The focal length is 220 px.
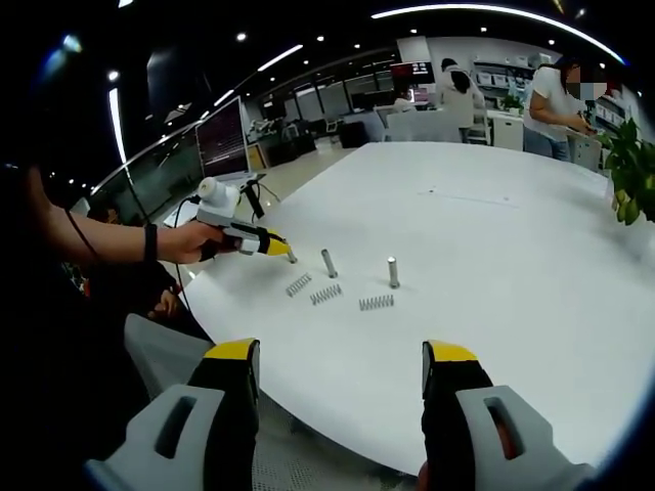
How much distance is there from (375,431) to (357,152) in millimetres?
1109

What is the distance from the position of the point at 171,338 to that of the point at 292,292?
0.23m

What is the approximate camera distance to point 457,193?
0.50 meters

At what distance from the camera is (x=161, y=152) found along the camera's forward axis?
3.84 meters

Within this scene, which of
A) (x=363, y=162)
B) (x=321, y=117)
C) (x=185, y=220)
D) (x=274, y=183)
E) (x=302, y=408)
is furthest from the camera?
(x=321, y=117)

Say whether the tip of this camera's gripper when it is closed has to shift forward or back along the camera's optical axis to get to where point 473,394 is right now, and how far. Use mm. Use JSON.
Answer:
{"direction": "back", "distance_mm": 75}

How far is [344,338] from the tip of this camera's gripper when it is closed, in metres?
0.17

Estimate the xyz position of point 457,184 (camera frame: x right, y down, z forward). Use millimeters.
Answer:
(357, -192, 541)

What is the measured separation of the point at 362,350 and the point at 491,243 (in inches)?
12.16

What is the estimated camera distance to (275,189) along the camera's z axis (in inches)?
132.50

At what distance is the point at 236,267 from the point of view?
495 millimetres

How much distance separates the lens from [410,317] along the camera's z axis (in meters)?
0.28

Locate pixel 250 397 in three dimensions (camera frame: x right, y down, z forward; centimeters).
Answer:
(-3.3, 5.8, 6.5)

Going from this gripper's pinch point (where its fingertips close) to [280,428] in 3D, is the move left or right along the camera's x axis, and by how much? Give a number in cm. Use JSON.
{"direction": "left", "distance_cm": 7.3}

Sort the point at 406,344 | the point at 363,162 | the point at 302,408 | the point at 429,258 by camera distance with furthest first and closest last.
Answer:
the point at 363,162, the point at 429,258, the point at 406,344, the point at 302,408

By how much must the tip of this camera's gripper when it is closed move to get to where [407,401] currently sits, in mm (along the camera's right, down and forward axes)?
(78, 111, 68)

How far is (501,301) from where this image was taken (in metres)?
0.25

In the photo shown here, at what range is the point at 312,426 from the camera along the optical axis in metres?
0.19

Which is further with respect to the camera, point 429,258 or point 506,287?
point 429,258

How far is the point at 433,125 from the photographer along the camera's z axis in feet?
3.41

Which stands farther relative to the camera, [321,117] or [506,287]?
[321,117]

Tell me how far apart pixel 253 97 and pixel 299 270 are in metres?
6.17

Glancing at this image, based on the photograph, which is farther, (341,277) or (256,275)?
(256,275)

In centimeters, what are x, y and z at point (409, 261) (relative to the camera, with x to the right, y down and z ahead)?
(13.1, 2.0, 36.7)

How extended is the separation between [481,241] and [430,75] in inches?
130.86

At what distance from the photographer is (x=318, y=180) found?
2.704 feet

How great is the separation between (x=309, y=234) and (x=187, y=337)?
356 mm
